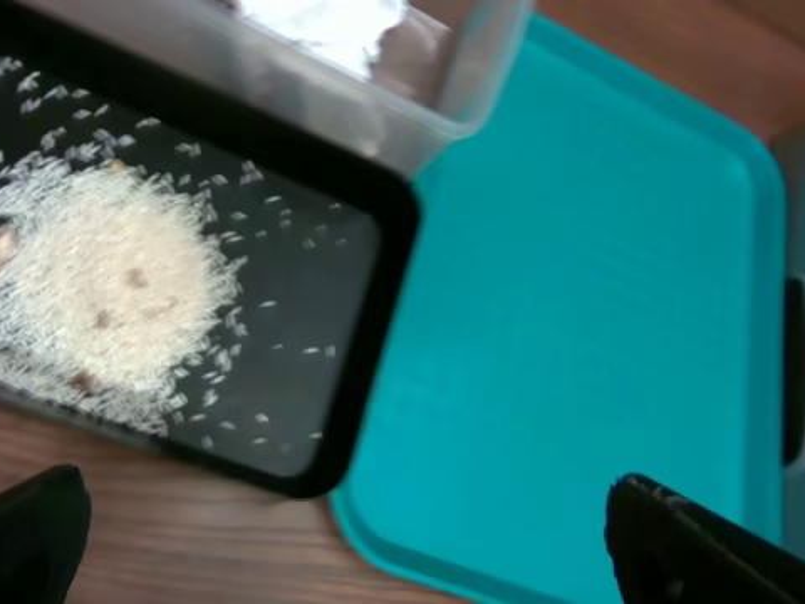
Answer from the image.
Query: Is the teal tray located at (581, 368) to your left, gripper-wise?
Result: No
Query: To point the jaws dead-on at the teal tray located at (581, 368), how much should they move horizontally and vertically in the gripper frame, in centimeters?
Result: Shift 15.3 centimeters right and 12.5 centimeters down.
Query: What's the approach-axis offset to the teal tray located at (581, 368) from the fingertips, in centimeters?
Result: Looks like 23.5 centimeters.
